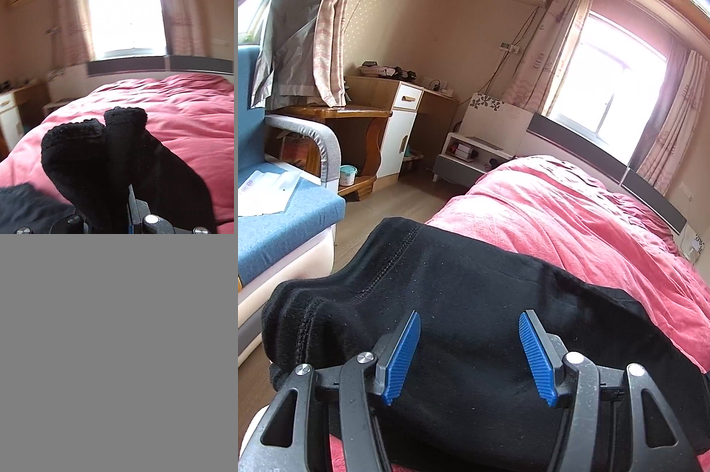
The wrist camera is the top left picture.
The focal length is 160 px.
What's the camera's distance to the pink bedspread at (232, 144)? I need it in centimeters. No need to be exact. Looks like 33 cm.
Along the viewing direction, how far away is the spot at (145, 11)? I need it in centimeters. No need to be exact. I'd estimate 188 cm.
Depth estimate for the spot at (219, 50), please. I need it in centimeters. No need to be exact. That's 182 cm.
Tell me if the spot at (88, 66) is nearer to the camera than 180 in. yep
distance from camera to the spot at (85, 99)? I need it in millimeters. The camera is 1084 mm from the spot at (85, 99).
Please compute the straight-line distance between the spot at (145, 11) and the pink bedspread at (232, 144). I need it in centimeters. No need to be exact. Best guess: 217 cm.
